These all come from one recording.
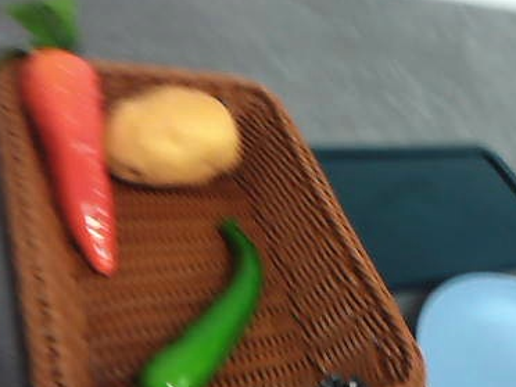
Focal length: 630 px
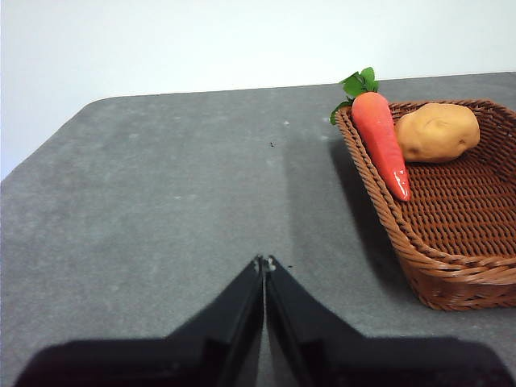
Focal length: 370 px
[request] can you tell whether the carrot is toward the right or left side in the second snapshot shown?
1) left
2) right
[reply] 2
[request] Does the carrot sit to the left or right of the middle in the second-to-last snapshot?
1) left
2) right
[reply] 1
